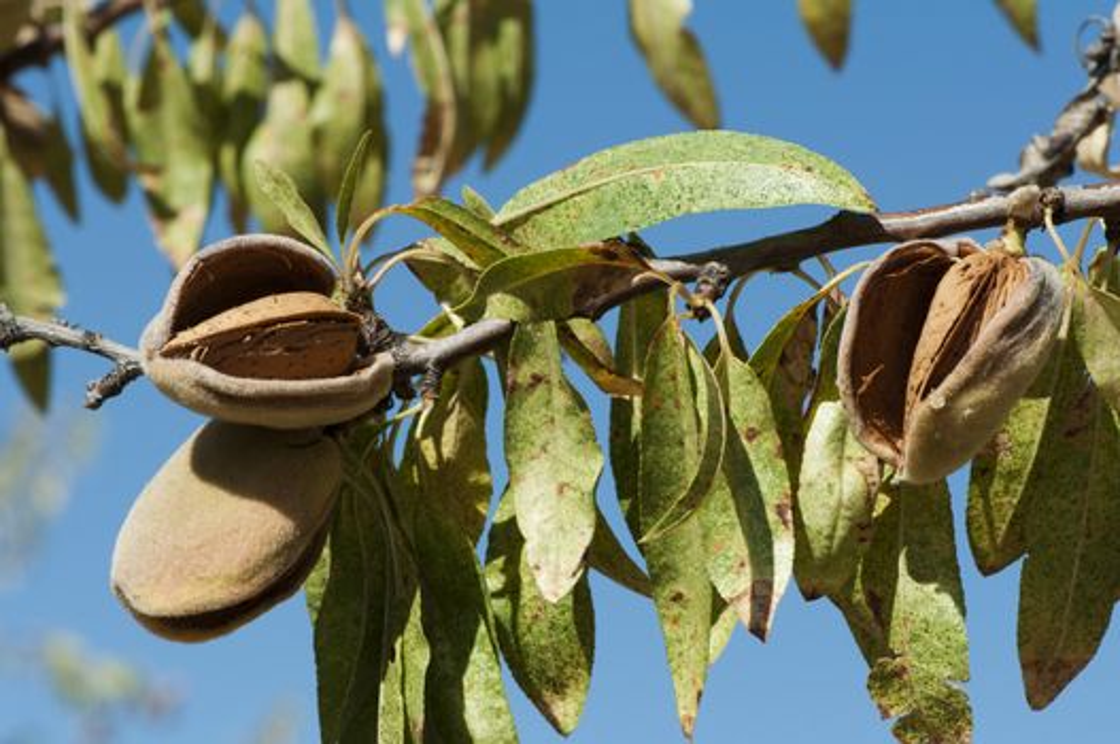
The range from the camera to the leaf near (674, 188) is 48 cm.
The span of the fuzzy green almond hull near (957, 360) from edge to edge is 3 cm.
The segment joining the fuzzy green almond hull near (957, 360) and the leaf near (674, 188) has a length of 6 cm.
